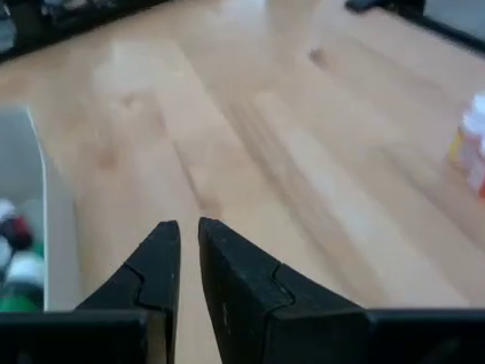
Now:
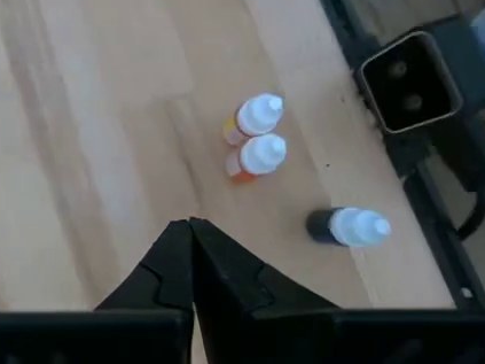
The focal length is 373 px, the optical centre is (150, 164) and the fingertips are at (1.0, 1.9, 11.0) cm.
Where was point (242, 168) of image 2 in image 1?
out of view
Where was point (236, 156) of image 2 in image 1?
[476, 156]
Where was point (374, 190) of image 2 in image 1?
out of view
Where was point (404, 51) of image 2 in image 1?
out of view
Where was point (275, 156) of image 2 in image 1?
out of view
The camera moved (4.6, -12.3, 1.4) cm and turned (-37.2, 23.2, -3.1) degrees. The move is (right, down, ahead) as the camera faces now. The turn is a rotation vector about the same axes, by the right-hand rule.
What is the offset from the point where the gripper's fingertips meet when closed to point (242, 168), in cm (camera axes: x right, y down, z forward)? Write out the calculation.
Same point in image 1: out of view, so can't triangulate
Estimated depth ≈ 17.7 cm
Right of the camera = (x - centre x) * depth / focal length = (242 - 150) * 17.7 / 373 = 4.4 cm
Down from the camera = (y - centre y) * depth / focal length = (168 - 164) * 17.7 / 373 = 0.2 cm
Offset = (right, down, depth) - fingertips = (4.4, 0.2, 17.7) - (1.0, 1.9, 11.0) = (3.4, -1.7, 6.7) cm
Between the fingers? no
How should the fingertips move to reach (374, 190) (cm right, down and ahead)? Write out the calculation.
Same point in image 1: out of view, so can't triangulate
Estimated depth ≈ 20.5 cm
Right of the camera = (x - centre x) * depth / focal length = (374 - 150) * 20.5 / 373 = 12.3 cm
Down from the camera = (y - centre y) * depth / focal length = (190 - 164) * 20.5 / 373 = 1.4 cm
Offset = (right, down, depth) - fingertips = (12.3, 1.4, 20.5) - (1.0, 1.9, 11.0) = (11.3, -0.5, 9.5) cm
Between the fingers? no
